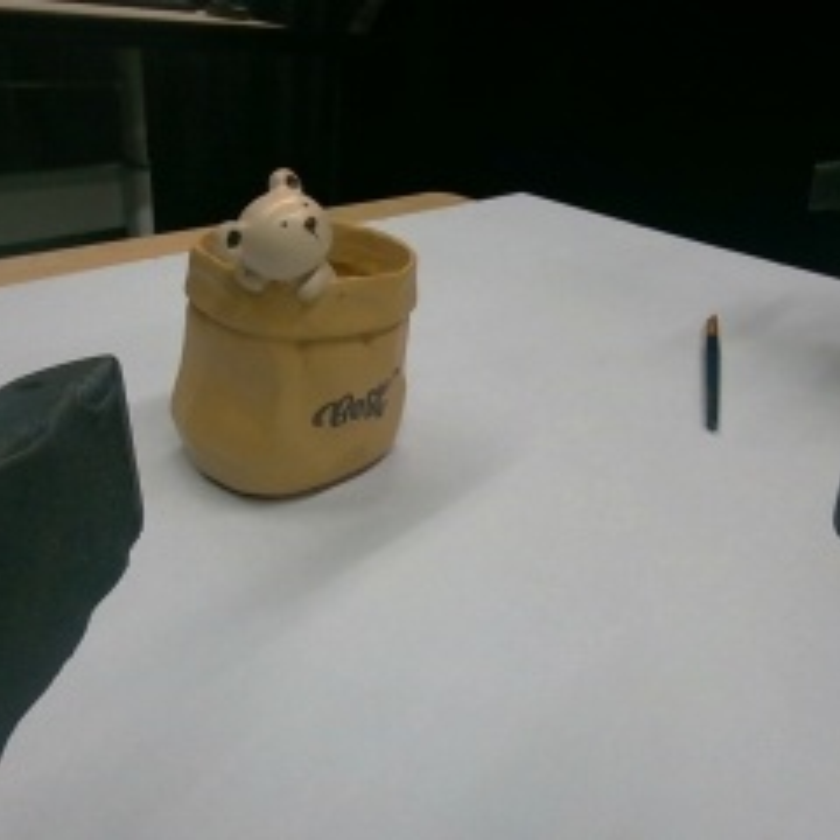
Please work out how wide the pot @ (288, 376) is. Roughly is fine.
7 cm

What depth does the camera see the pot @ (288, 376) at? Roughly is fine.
24 cm

